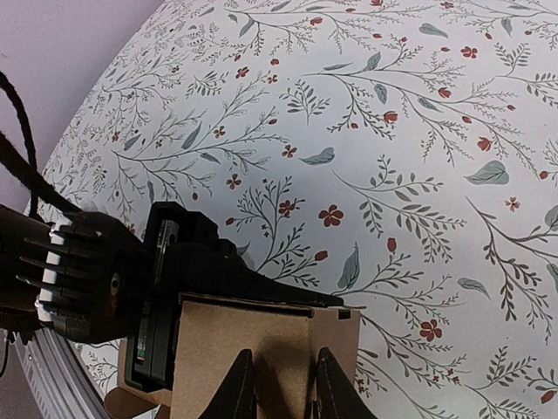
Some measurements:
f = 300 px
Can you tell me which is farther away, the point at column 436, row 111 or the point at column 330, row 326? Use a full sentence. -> Of the two, the point at column 436, row 111 and the point at column 330, row 326, the farther is the point at column 436, row 111.
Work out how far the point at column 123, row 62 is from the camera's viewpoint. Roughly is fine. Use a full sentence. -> The point at column 123, row 62 has a depth from the camera of 0.47 meters.
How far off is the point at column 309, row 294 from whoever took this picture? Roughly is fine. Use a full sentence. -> The point at column 309, row 294 sits 0.14 meters from the camera.
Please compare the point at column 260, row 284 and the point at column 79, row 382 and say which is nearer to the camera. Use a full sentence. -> When the point at column 260, row 284 and the point at column 79, row 382 are compared by distance to the camera, the closer is the point at column 260, row 284.
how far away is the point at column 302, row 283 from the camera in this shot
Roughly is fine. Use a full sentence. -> In this image, the depth of the point at column 302, row 283 is roughly 0.20 meters.
